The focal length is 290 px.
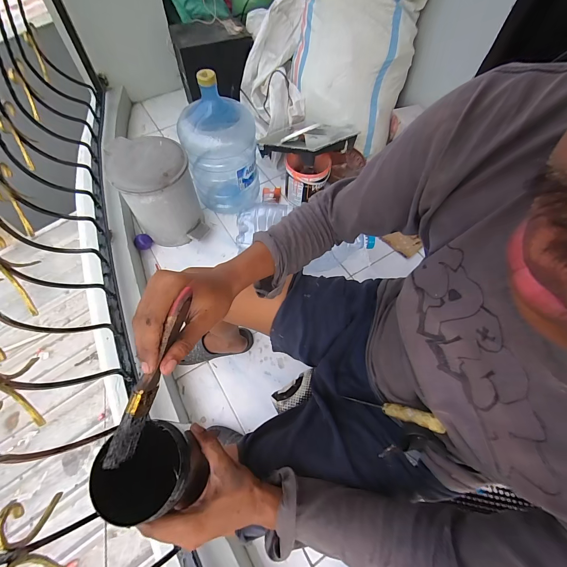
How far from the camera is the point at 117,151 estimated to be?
0.937 m

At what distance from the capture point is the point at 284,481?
359mm

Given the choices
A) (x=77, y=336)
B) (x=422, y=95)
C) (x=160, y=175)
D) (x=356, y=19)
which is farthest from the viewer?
(x=77, y=336)

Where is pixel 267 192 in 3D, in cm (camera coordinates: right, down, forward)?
(-7.3, -41.1, 130.7)

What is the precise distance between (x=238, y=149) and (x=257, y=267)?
80.4 centimetres

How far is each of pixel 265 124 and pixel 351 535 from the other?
1.553m

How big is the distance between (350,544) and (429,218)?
0.374 m

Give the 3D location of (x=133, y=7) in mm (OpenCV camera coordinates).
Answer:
(-688, -1267, 1329)

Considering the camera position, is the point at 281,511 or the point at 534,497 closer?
the point at 534,497

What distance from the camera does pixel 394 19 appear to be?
1.122 metres

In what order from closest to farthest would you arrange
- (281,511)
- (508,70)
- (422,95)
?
(508,70) < (281,511) < (422,95)

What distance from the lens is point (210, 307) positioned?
12.05 inches

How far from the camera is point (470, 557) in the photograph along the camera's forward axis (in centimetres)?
29.2

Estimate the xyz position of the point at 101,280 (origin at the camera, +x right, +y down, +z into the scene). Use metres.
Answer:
(-0.563, -0.010, 0.897)

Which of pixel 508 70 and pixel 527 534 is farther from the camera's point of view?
pixel 527 534

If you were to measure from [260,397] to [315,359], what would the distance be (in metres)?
0.440

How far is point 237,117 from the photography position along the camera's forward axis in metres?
1.024

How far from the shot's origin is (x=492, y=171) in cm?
22.7

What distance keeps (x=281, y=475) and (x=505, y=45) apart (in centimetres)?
145.1

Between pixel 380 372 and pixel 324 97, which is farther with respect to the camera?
pixel 324 97

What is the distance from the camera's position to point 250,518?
0.337 meters

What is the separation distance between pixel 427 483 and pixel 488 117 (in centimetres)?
46.5

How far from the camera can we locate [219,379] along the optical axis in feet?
3.072
